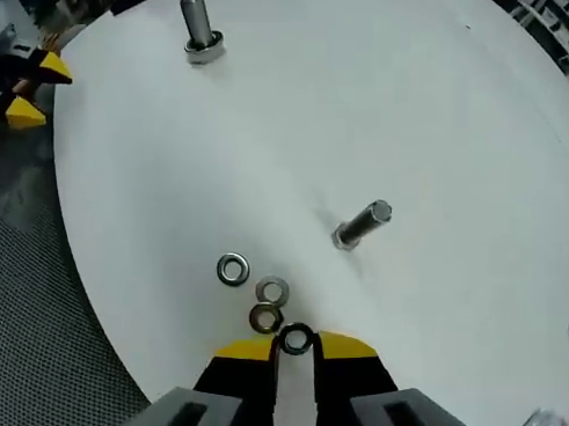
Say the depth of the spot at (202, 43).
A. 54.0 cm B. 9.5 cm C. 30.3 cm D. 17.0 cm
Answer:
D
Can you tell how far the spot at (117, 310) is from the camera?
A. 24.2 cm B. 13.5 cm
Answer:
B
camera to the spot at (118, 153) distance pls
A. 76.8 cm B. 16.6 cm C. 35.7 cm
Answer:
B
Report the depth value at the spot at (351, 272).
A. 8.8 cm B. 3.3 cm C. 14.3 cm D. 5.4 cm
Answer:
C
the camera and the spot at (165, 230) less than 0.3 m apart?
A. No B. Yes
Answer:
B
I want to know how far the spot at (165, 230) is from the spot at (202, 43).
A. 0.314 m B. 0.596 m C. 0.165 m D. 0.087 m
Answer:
C
